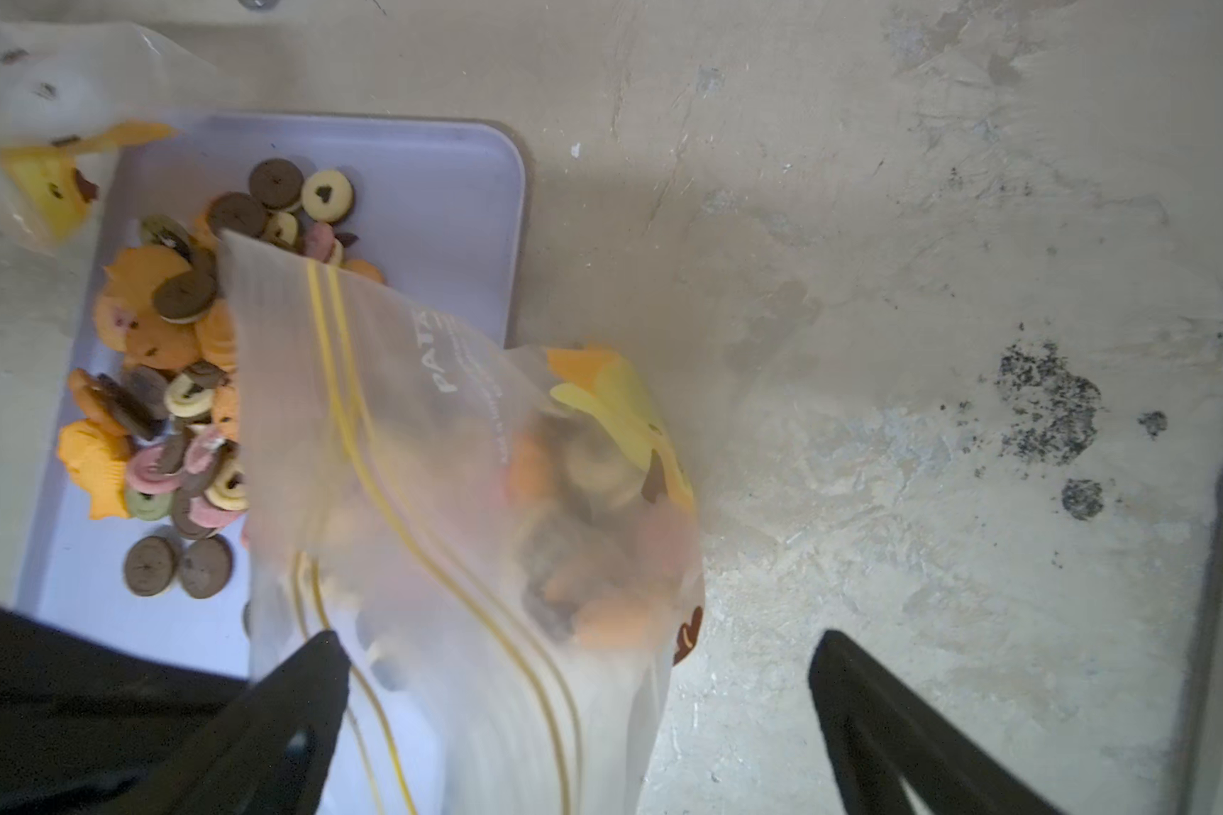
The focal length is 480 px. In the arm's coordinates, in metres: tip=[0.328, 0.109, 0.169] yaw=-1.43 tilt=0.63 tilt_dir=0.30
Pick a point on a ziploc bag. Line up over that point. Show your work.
Ziploc bag: at (23, 101)
Where the gripper would land: (612, 544)
Offset right in the picture ≈ -0.251 m
Offset up in the picture ≈ 0.180 m
Picture right, in the arm's axes = (cos(yaw), sin(yaw)) = (cos(-1.43), sin(-1.43)) = (0.140, -0.990)
Picture up, in the arm's axes = (-sin(yaw), cos(yaw)) = (0.990, 0.140)
Move = offset right · picture right + offset up · picture up = -0.251 · (0.140, -0.990) + 0.180 · (0.990, 0.140) = (0.143, 0.274) m
Goal = tip + move = (0.328, 0.109) + (0.143, 0.274) = (0.471, 0.383) m
Length of the move = √(0.143² + 0.274²) = 0.309 m
Lined up to begin with (within 0.02 m)? 0.309 ≥ 0.02, so no
